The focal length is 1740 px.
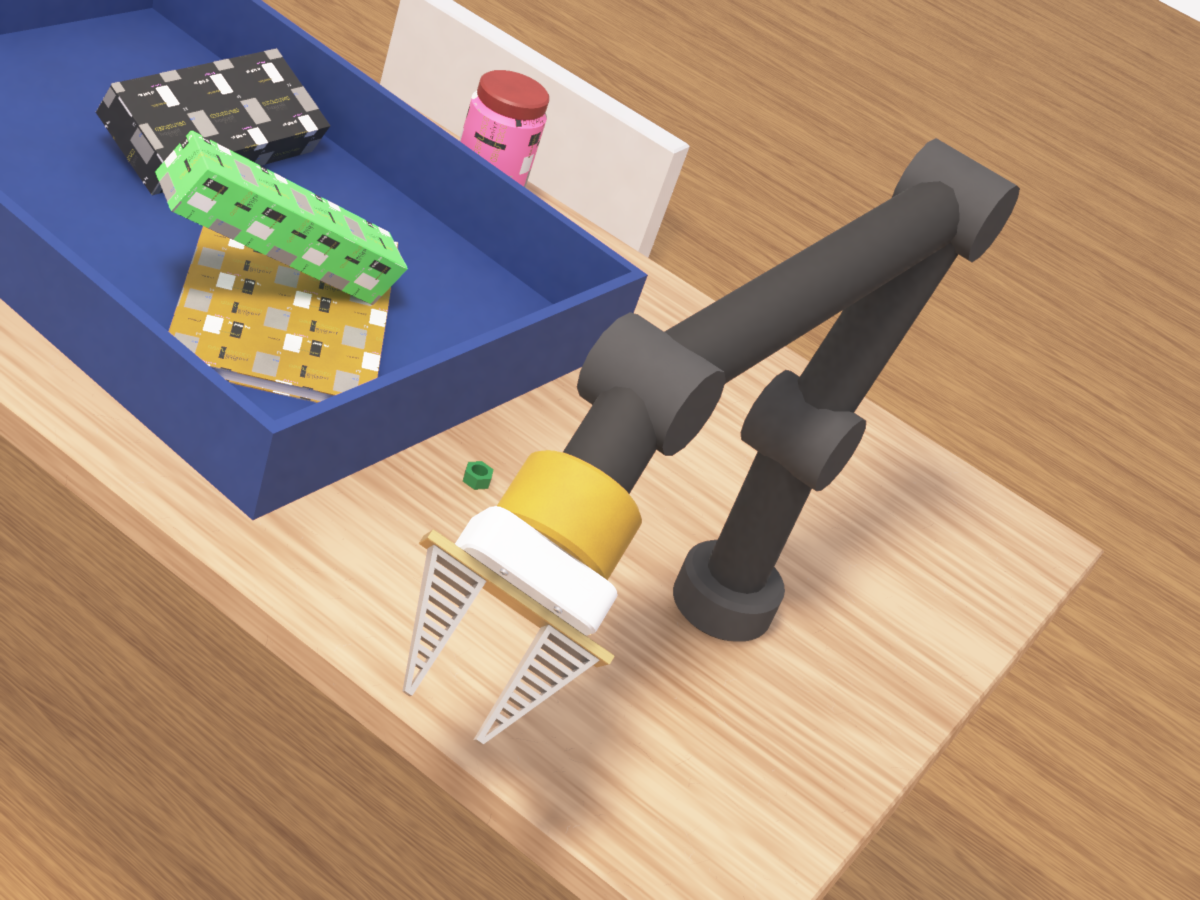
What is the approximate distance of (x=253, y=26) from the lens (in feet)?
5.141

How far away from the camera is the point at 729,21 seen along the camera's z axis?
4196mm

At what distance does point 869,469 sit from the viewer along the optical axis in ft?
4.615

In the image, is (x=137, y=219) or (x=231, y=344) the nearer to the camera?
(x=231, y=344)

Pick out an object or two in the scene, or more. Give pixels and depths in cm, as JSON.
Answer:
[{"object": "box", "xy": [214, 107], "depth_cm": 143.6}, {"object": "book", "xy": [275, 323], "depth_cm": 129.8}]

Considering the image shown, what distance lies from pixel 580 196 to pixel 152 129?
168.5 centimetres

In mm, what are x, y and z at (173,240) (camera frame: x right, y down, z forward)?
(-333, -164, 1362)

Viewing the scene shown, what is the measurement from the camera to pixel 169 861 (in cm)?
189.8

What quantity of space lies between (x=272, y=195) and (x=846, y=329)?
428mm

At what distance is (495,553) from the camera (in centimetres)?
87.3

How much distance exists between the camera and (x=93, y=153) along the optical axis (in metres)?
1.423

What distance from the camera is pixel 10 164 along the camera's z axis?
1376mm

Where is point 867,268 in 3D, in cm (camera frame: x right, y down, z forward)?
(15.7, -10.6, 102.3)

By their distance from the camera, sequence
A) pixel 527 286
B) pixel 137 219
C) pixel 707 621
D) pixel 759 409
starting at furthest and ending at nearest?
1. pixel 527 286
2. pixel 137 219
3. pixel 707 621
4. pixel 759 409

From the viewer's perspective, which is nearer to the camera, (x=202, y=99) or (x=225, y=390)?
(x=225, y=390)

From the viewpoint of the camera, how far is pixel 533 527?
0.883 meters

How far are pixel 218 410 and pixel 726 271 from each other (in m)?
2.202

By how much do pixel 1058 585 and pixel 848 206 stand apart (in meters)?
2.343
